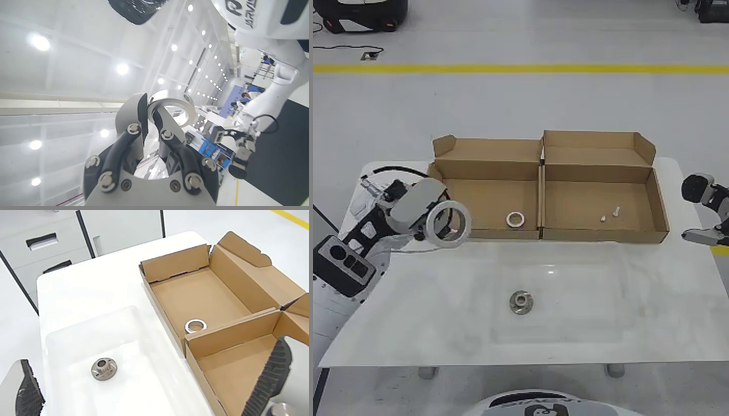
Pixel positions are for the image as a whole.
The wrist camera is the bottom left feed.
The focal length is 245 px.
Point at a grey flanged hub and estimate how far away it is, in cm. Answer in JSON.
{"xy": [103, 368], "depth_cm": 50.7}
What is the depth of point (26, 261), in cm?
106.4
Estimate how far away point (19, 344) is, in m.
1.571
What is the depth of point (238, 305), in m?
0.613
